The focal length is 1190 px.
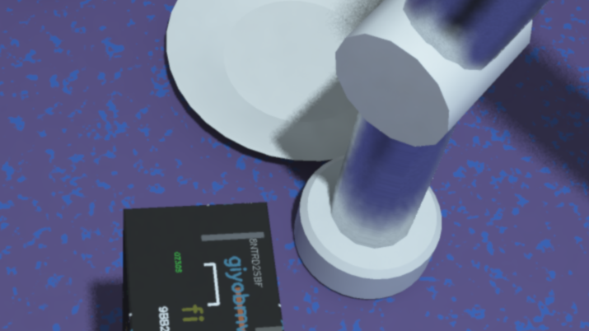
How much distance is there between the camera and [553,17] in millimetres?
840

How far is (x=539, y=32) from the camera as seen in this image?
2.727ft

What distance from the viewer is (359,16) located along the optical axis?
0.809 metres

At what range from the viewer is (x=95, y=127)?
745mm

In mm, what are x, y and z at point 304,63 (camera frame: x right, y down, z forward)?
(7, -67, 787)

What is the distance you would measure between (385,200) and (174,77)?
183 millimetres

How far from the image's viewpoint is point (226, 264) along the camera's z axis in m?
0.484

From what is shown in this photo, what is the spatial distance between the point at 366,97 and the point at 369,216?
0.112 meters

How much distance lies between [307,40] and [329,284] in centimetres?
18.2

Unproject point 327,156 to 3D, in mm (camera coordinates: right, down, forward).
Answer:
(20, -6, 734)

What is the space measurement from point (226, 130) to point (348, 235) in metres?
0.109

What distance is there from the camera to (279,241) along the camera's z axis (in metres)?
0.720

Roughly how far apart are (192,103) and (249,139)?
0.043m

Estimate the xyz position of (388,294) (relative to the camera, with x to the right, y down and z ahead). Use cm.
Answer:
(5.5, 7.6, 70.3)

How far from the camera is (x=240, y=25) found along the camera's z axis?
2.614 feet

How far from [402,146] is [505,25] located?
4.54 inches

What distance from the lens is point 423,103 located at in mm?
536

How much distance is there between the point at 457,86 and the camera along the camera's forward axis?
1.737 ft
